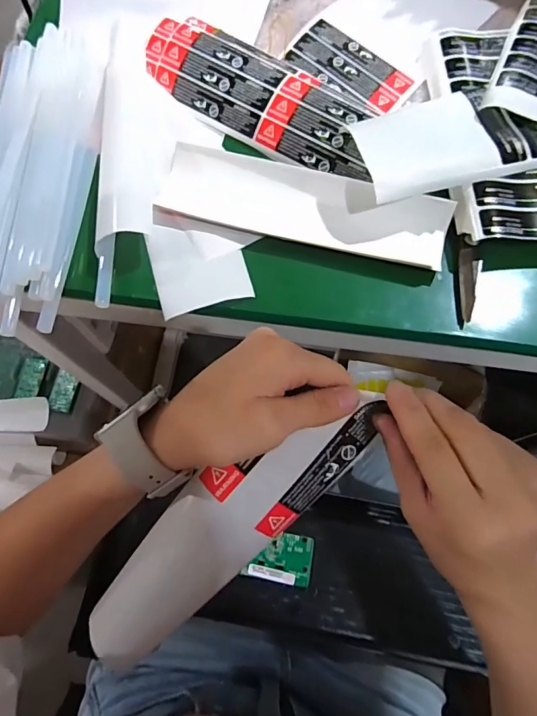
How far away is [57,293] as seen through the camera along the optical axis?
362 millimetres

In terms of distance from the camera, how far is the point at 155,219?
0.38m

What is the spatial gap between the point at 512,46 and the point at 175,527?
0.50m

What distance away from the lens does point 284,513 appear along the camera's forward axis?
27.1 centimetres

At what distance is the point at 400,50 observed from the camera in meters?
0.44

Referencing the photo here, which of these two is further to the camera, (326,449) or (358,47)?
(358,47)

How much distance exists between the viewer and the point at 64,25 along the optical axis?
0.46 metres

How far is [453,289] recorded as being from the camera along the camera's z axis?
0.36 metres

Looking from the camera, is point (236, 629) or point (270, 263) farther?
point (236, 629)

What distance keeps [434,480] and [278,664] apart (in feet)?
0.99

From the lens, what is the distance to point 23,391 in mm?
824

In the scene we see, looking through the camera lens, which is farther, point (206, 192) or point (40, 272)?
point (206, 192)

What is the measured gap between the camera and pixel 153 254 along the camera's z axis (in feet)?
1.25

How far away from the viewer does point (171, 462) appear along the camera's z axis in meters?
0.24

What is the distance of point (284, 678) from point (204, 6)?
2.362ft

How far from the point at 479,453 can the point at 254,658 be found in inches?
13.00

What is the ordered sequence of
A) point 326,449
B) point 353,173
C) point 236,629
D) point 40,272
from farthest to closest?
point 236,629
point 353,173
point 40,272
point 326,449

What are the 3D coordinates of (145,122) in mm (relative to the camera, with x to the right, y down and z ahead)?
(-113, -216, 407)

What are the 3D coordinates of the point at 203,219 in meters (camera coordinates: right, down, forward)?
(-0.058, -0.123, 0.393)

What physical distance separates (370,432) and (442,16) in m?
0.45

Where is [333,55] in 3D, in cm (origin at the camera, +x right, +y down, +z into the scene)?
(6.4, -30.0, 43.9)

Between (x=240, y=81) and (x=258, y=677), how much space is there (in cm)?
55.4

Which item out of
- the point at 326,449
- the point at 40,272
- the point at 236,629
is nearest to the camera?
the point at 326,449
